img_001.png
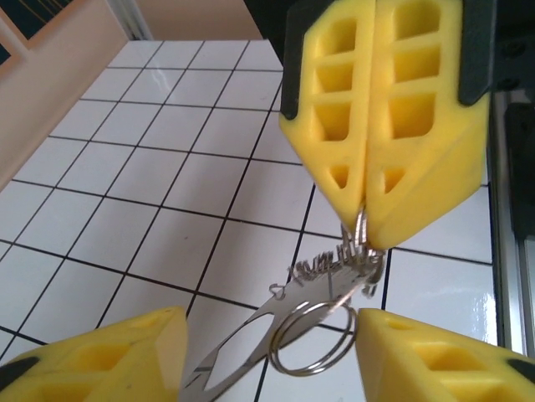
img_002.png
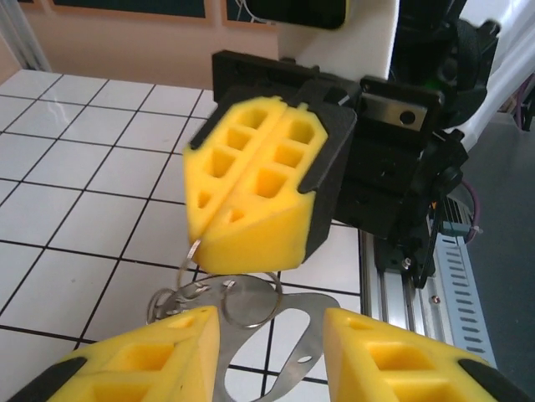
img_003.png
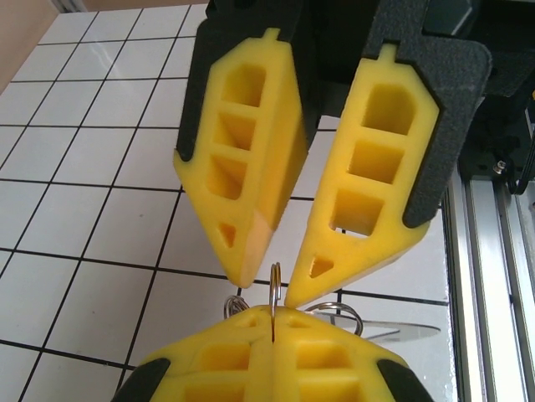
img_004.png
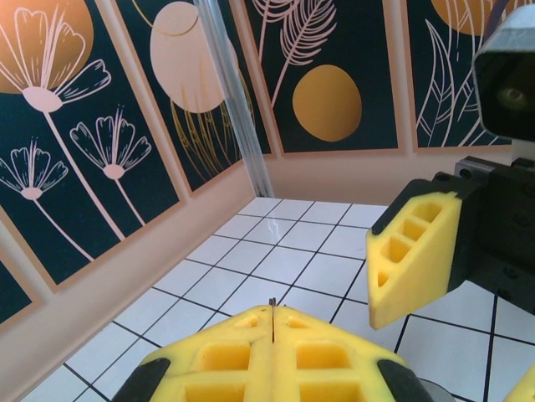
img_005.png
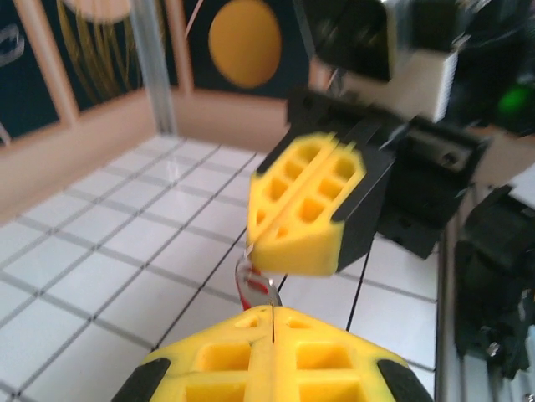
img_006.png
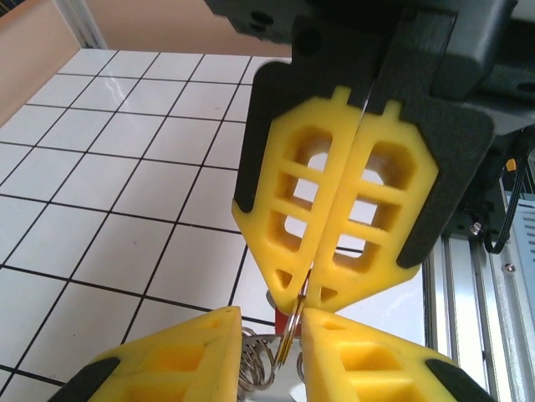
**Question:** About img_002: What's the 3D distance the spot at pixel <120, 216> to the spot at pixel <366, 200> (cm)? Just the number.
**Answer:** 38.9

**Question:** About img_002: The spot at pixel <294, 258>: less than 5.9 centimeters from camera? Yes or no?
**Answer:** no

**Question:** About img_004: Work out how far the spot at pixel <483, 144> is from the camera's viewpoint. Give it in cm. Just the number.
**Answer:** 63.6

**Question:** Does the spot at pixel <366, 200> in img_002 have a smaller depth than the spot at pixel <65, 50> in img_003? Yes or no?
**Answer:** yes

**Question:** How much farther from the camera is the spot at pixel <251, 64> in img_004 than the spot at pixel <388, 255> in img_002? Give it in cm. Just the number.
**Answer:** 42.4

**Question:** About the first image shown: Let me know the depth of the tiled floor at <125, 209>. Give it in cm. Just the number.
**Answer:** 46.4

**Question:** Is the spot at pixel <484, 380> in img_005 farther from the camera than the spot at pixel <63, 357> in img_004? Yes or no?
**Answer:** no

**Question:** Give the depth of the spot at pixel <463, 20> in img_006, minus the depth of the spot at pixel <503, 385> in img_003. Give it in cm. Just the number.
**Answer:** -20.1

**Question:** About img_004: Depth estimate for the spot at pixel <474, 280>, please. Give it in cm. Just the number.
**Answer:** 17.6

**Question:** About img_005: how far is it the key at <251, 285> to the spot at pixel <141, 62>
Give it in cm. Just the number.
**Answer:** 83.2

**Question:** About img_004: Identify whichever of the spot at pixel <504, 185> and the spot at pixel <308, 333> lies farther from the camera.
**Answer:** spot at pixel <504, 185>

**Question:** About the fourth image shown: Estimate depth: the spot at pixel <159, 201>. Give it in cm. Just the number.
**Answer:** 75.2

